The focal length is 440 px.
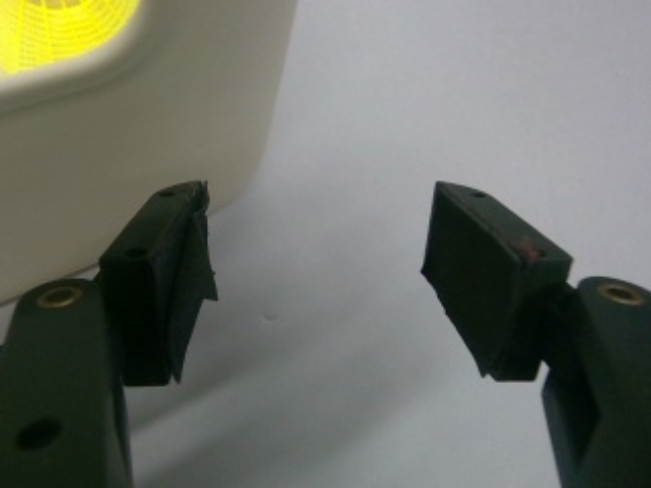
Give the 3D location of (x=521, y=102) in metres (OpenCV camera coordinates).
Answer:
(0.091, -0.066, 0.211)

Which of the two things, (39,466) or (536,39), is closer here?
(39,466)

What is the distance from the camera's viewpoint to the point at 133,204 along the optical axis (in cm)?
10.8

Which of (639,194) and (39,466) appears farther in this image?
(639,194)

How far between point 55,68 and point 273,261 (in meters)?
0.10

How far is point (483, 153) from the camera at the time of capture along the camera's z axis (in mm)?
194

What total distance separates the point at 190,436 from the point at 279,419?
0.03 meters

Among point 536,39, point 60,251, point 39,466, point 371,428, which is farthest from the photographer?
point 536,39

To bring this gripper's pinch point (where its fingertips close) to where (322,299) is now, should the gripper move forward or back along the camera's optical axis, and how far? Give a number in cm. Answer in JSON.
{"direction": "forward", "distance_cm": 4.3}

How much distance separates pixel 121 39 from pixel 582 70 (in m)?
0.24

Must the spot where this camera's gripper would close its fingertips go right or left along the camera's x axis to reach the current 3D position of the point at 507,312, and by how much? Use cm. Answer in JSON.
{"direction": "right", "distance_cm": 3.5}

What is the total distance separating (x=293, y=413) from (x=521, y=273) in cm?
8.4

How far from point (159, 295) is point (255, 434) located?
0.07 m

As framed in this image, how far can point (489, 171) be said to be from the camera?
190mm

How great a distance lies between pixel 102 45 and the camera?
6.4 centimetres

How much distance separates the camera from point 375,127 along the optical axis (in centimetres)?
18.6

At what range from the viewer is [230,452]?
0.412 feet

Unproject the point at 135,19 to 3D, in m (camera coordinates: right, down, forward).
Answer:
(-0.028, -0.033, 0.064)

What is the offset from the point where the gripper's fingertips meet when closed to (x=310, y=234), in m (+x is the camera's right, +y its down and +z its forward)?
(-0.003, 0.001, 0.052)

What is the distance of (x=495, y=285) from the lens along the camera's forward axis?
85mm

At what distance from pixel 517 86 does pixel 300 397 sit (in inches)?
6.92

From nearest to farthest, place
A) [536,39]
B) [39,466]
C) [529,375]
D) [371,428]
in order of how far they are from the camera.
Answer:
[39,466] → [529,375] → [371,428] → [536,39]

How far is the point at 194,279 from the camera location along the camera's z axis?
0.09 metres

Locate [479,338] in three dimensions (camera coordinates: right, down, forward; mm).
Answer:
(31, 19, 92)

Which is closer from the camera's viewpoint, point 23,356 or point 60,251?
point 23,356

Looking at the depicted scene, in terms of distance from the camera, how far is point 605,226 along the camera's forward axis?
0.629ft

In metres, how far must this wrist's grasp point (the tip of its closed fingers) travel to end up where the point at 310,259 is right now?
0.05
